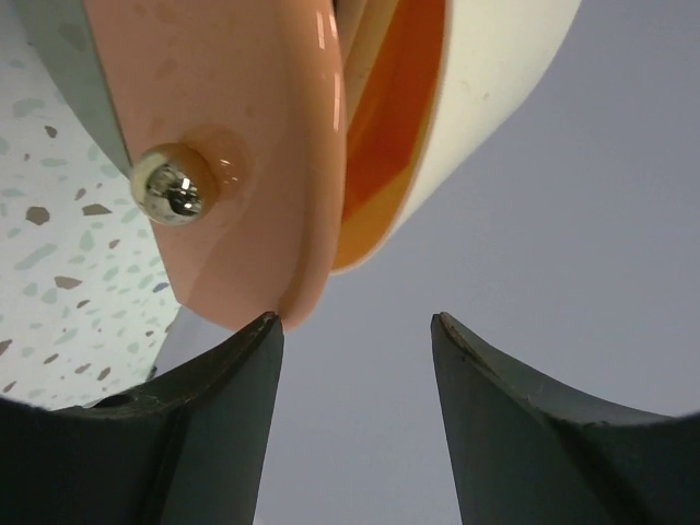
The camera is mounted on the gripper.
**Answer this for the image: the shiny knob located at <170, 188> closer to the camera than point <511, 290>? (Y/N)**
Y

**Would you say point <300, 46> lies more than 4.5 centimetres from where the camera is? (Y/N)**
Y

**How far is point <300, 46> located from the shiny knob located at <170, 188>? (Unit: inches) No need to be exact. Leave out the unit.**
2

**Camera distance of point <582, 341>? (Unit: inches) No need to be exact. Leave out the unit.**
16

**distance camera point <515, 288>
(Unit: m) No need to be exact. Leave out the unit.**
0.42

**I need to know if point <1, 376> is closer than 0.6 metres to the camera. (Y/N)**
Y

